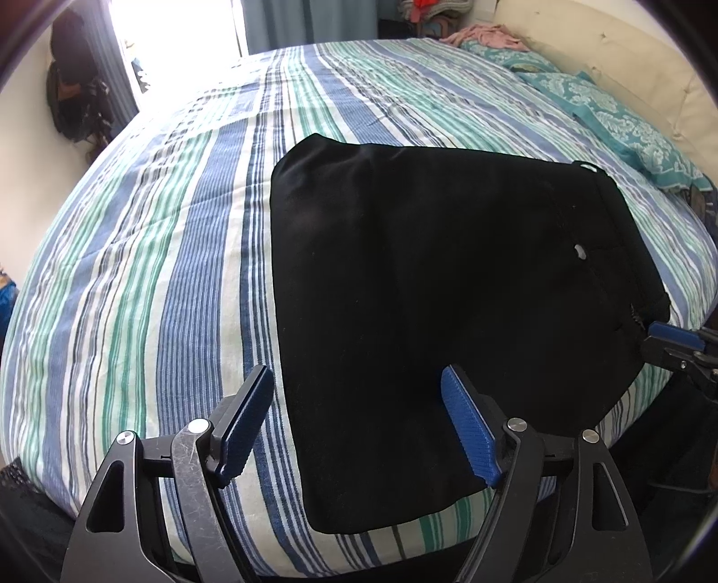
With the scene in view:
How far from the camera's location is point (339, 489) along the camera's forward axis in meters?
0.096

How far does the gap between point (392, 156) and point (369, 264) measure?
94 millimetres

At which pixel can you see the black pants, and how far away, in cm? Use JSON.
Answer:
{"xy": [426, 292], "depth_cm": 13.6}

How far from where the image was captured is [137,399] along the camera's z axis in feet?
0.446

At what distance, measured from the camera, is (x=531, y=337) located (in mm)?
124

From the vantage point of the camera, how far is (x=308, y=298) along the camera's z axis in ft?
0.448

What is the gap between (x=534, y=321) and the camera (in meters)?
0.127

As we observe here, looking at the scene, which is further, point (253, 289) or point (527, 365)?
point (253, 289)

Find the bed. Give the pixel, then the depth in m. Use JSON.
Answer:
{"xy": [148, 251], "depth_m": 0.215}

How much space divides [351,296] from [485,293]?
0.071 meters

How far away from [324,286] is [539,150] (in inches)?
17.58

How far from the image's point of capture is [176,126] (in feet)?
1.388

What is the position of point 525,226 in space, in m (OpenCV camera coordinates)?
(0.108, -0.046, 0.149)

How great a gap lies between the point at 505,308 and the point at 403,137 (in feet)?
0.944

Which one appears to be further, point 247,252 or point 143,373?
point 247,252

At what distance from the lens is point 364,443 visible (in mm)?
107

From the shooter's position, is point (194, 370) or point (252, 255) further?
point (252, 255)

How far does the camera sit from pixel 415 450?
0.105 m

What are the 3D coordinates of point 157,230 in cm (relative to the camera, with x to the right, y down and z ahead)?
(-21.3, -7.2, 23.4)
